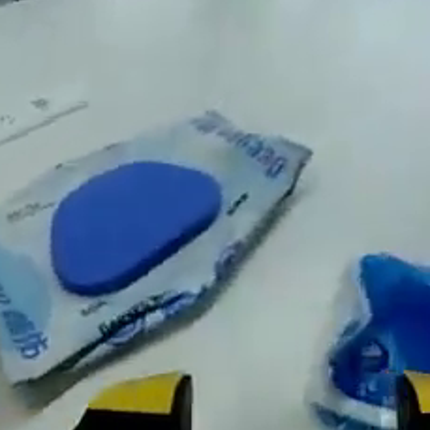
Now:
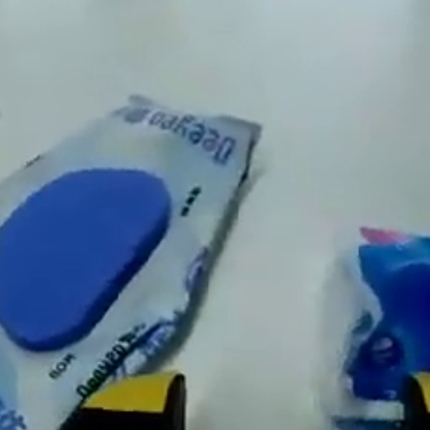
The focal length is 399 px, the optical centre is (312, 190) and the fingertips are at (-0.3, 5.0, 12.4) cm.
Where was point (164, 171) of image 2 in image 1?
[221, 175]
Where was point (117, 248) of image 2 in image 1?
[166, 227]
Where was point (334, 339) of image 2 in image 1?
[330, 338]
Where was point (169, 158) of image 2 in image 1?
[228, 165]
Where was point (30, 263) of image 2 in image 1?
[90, 225]
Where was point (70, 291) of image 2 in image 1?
[117, 252]
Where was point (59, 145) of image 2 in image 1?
[135, 138]
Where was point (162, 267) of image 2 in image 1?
[201, 250]
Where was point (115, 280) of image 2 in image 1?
[159, 251]
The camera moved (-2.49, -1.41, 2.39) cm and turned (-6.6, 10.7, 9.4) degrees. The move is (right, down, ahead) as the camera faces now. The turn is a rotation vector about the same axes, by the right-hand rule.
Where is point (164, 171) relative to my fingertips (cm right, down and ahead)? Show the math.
In image 1: (221, 175)
Lens distortion: too large to triangulate
Estimated depth ≈ 21.7 cm
Right of the camera ≈ -8.5 cm
Down from the camera ≈ -1.1 cm
From the fingertips = (right, down, depth) - fingertips = (-8.5, -1.1, 21.7) - (-0.3, 5.0, 12.4) = (-8.2, -6.1, 9.3) cm
Would closing now pinch that exact spot? no
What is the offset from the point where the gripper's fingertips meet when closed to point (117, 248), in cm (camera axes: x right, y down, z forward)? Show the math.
In image 1: (166, 227)
Lens distortion: too large to triangulate
Estimated depth ≈ 17.2 cm
Right of the camera ≈ -9.3 cm
Down from the camera ≈ 2.8 cm
From the fingertips = (right, down, depth) - fingertips = (-9.3, 2.8, 17.2) - (-0.3, 5.0, 12.4) = (-9.0, -2.2, 4.8) cm
Would closing now pinch that exact spot? no
